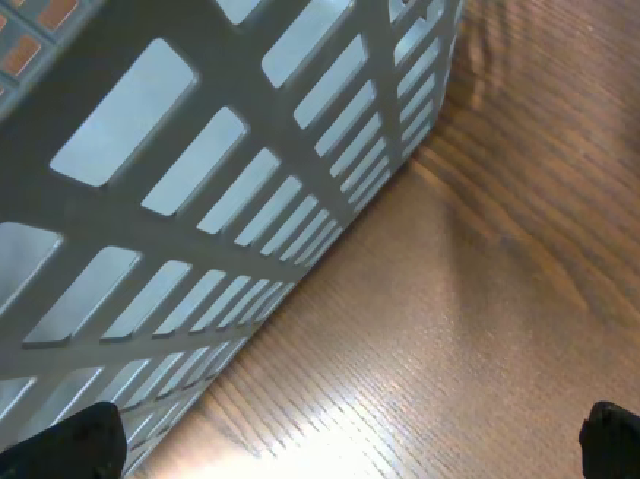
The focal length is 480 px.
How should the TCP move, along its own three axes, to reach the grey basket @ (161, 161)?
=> left: 34 mm, up: 50 mm, forward: 17 mm
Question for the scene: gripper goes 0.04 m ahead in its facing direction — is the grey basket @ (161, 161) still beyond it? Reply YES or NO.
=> NO
